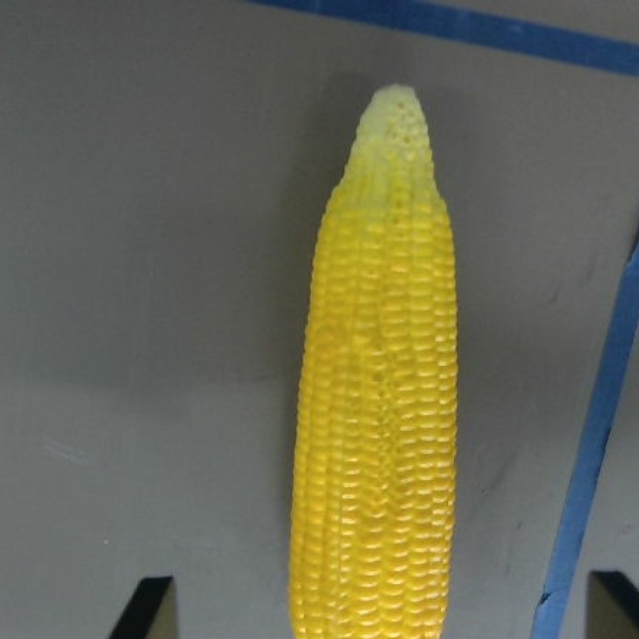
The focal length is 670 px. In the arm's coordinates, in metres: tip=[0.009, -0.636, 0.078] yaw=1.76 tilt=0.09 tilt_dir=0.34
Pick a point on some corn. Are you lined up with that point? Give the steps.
Corn: at (372, 516)
Spot straight below the gripper: (364, 525)
Offset right in the image ≈ 0.002 m
Offset up in the image ≈ 0.003 m
Image right, in the arm's axes = (cos(yaw), sin(yaw)) = (cos(1.76), sin(1.76)) = (-0.188, 0.982)
Image up, in the arm's axes = (-sin(yaw), cos(yaw)) = (-0.982, -0.188)
Move = offset right × image right + offset up × image up = 0.002 × (-0.188, 0.982) + 0.003 × (-0.982, -0.188) = (-0.003, 0.001) m
Target = tip + move = (0.009, -0.636) + (-0.003, 0.001) = (0.006, -0.635) m
Length of the move = √((-0.003)² + 0.001²) = 0.003 m
Lined up (within 0.02 m)? 0.003 < 0.02, so yes
